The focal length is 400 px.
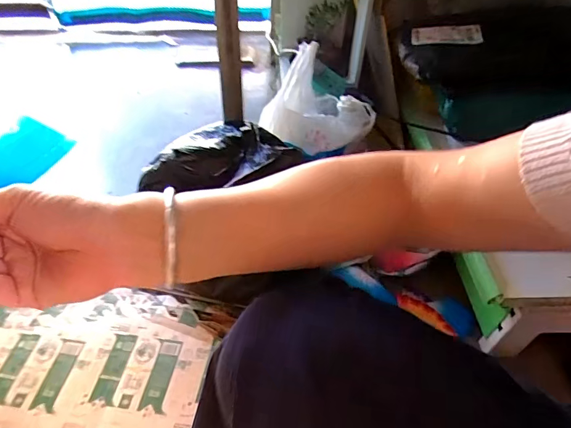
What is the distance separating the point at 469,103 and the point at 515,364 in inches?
20.13

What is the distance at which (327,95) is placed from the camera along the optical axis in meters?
0.911

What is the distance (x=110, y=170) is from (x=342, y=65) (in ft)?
2.381

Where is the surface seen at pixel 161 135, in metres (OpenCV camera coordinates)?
(-0.364, -0.228, 1.179)

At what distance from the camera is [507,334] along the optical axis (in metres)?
0.668

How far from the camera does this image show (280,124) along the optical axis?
0.883 m

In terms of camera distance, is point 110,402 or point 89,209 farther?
point 110,402

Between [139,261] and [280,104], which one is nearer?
[139,261]

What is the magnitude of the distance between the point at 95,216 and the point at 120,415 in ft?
1.712

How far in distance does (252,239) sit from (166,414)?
495 millimetres

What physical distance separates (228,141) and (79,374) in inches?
18.99

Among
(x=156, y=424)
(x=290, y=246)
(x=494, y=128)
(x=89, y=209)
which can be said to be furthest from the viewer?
(x=494, y=128)

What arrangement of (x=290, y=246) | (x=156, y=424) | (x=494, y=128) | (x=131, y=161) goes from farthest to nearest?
(x=131, y=161) → (x=494, y=128) → (x=156, y=424) → (x=290, y=246)

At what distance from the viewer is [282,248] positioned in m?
0.277

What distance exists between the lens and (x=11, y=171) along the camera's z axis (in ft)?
0.994

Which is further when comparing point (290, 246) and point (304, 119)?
point (304, 119)

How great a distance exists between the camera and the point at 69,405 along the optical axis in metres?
0.641

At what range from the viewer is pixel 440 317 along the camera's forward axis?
773 mm

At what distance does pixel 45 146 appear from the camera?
320 millimetres

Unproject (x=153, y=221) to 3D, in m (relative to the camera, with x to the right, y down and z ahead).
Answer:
(-0.083, 0.004, 0.252)

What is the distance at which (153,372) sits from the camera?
678mm

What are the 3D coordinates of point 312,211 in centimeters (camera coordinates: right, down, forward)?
(1.8, -0.1, 27.6)

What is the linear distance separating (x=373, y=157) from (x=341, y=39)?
85.8cm
